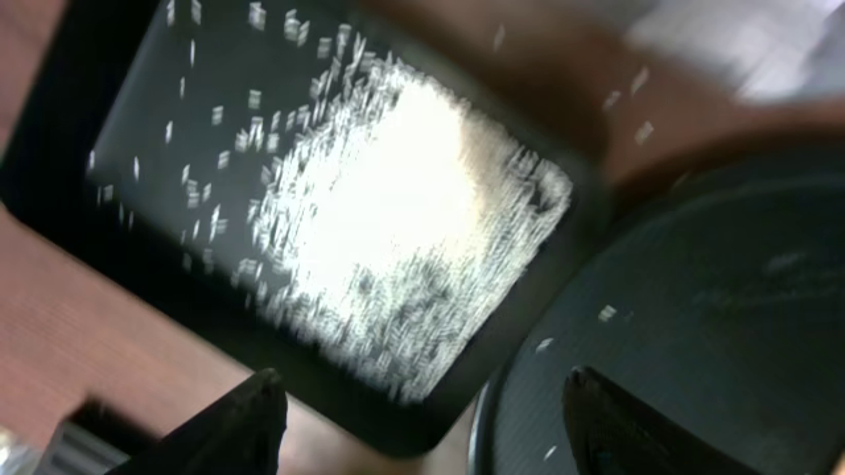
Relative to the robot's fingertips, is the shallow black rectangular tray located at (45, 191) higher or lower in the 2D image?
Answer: higher
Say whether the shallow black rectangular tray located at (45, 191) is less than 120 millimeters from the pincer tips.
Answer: no
